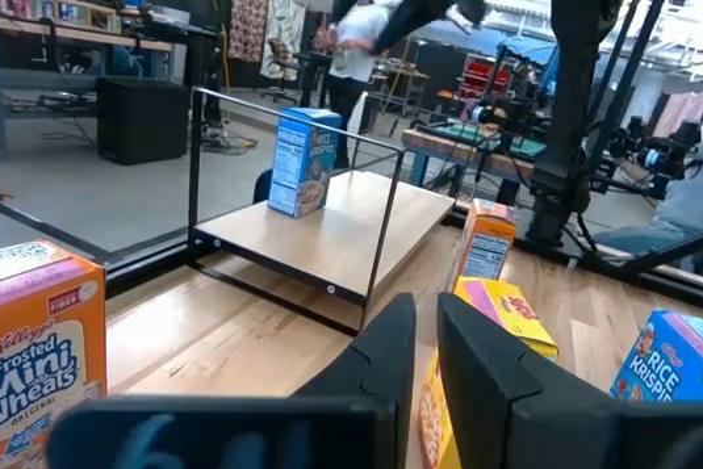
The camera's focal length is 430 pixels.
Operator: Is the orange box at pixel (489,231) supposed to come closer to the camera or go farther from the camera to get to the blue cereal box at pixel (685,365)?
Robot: closer
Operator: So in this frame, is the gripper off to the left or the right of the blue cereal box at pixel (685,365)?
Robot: left
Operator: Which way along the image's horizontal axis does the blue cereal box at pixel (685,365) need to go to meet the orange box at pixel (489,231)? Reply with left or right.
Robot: left
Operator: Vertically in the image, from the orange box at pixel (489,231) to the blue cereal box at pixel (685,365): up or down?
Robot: down
